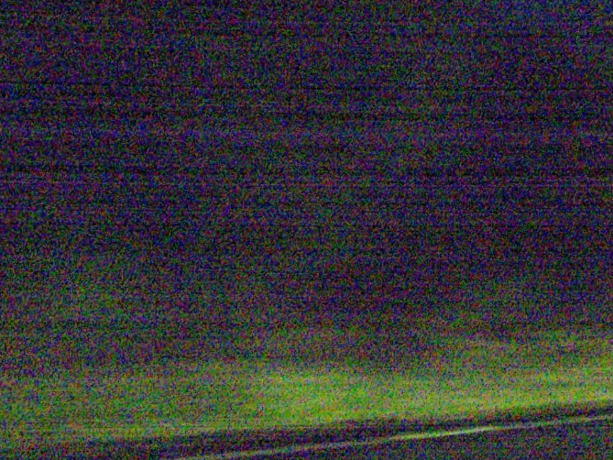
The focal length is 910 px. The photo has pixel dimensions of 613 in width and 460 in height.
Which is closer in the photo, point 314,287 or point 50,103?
point 50,103

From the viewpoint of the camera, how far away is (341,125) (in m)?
17.2

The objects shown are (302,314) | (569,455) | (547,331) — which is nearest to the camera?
(569,455)

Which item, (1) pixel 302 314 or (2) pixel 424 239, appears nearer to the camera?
(1) pixel 302 314

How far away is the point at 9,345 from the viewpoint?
14117mm

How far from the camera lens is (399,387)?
1623 centimetres

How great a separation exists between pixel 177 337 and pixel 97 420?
273cm

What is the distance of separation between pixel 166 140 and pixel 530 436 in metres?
7.54

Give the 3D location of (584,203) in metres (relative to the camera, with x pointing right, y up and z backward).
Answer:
(7.68, 0.74, -24.55)

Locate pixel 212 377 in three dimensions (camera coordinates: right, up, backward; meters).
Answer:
(-1.45, -2.26, -14.77)

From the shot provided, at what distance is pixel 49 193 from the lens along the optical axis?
13917 millimetres

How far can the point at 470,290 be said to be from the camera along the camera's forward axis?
783 inches

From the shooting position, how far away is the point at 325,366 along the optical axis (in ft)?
53.0

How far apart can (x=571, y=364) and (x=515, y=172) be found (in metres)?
7.04

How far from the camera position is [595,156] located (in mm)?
24171

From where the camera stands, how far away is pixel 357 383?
15.9 meters

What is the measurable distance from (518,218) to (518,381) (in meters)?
8.79

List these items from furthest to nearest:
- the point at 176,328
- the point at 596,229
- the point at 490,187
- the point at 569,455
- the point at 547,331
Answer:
1. the point at 490,187
2. the point at 596,229
3. the point at 547,331
4. the point at 176,328
5. the point at 569,455

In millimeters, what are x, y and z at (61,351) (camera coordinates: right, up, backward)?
(-3572, -1780, -14360)

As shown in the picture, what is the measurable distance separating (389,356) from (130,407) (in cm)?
545

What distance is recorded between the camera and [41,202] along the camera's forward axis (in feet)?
43.7

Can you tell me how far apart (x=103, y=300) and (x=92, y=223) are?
117 cm
